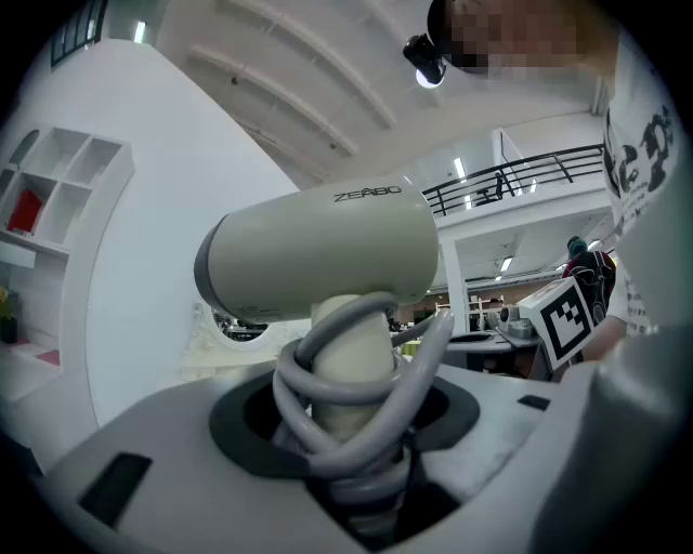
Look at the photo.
Work out how far the surface at (353, 245) is from the camera's viewpoint. Answer in inches. Return JSON.
Answer: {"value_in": 3.2}
Is the surface at (352, 171) more than 80 in from where the picture was taken? Return JSON.
Answer: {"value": true}
What depth does the camera see the surface at (318, 333) at (inches)? Return JSON.
Answer: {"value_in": 3.1}
Check if the surface at (370, 190) is closer to camera than the surface at (489, 201). Return JSON.
Answer: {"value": true}
how far is the surface at (370, 190) from the surface at (352, 171) in real life
Answer in inches. Return JSON.
Answer: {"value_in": 213.3}
depth from camera for the surface at (492, 236)
Answer in inches. Return JSON.
Answer: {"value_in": 83.9}
How much distance separates the camera from the surface at (389, 181) (inches)? Return JSON.
Answer: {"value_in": 3.5}
